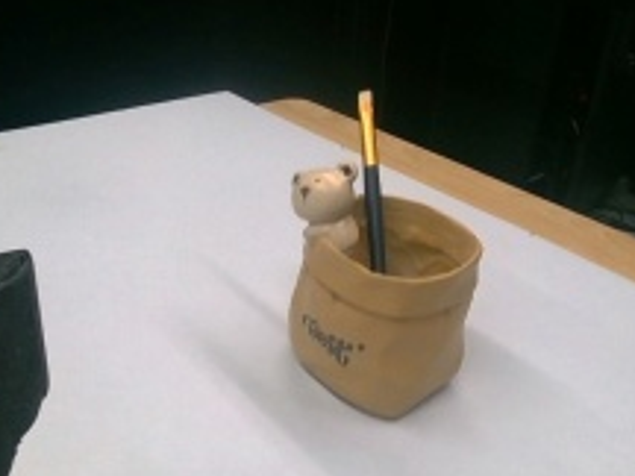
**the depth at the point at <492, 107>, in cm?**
166.6 cm

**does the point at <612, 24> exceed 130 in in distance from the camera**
no

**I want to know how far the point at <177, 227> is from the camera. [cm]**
44.0 cm

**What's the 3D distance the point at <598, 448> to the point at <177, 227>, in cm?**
28.7 cm

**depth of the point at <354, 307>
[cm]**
27.0 cm

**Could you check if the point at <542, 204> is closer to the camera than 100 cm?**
yes

